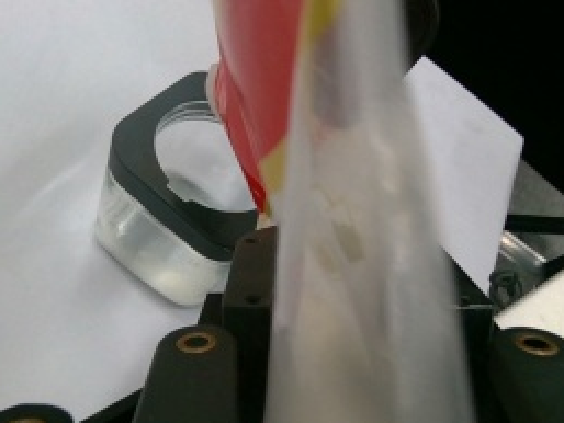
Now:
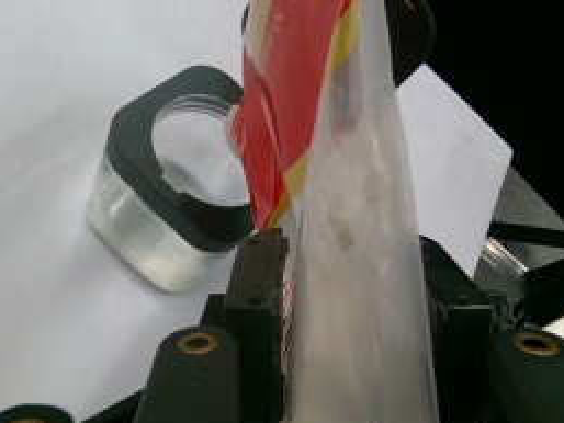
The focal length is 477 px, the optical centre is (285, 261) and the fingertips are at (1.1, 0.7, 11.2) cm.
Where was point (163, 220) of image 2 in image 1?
[171, 231]
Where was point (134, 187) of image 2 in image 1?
[139, 198]
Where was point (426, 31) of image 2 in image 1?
[430, 14]
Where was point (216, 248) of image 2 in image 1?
[228, 257]
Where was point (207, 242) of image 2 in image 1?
[218, 250]
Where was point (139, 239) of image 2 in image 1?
[149, 254]
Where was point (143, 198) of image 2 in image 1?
[149, 209]
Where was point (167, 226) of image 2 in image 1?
[177, 238]
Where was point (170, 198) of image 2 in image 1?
[176, 207]
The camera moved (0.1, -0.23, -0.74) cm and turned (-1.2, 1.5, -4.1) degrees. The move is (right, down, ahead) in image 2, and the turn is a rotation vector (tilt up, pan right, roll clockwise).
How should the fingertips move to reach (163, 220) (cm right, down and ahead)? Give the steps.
Match in image 1: (171, 231)
Lens distortion: small
Corrected for the turn = (171, 231) rotated by (1.2, -1.5, 4.1) degrees = (160, 212)
Parallax in y = 212 − 220 = -8 px, too small to triangulate
Depth ≈ 19.9 cm
Right of the camera = (x − centre x) × depth / focal length = (163 − 285) × 19.9 / 477 = -5.1 cm
Down from the camera = (y − centre y) × depth / focal length = (220 − 261) × 19.9 / 477 = -1.7 cm
Offset = (right, down, depth) − fingertips = (-5.1, -1.7, 19.9) − (1.1, 0.7, 11.2) = (-6.2, -2.4, 8.7) cm
Between the fingers? no
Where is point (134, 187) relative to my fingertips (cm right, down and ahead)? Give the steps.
Match in image 1: (139, 198)
Lens distortion: small, but the parallax is too slight for a reliable depth
Depth ≈ 19.4 cm
Right of the camera = (x − centre x) × depth / focal length = (134 − 285) × 19.4 / 477 = -6.1 cm
Down from the camera = (y − centre y) × depth / focal length = (187 − 261) × 19.4 / 477 = -3.0 cm
Offset = (right, down, depth) − fingertips = (-6.1, -3.0, 19.4) − (1.1, 0.7, 11.2) = (-7.2, -3.7, 8.2) cm
Between the fingers? no
